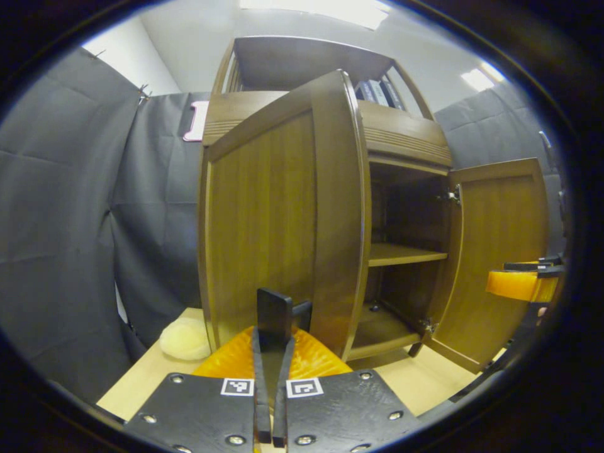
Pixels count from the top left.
Prompt: Measure the straight-line distance from point (414, 252) to point (116, 192). Use m.
Response: Around 1.225 m, point to point.

Prompt: Tell me which of point (204, 211) and point (410, 106) is more distant from the lens.
Response: That's point (410, 106).

Prompt: What depth does the camera see point (116, 192) at? Use m.
Response: Depth: 0.654 m.

Prompt: Tell me if point (206, 140) is beyond 0.7 m from the camera. (yes/no)
Response: no

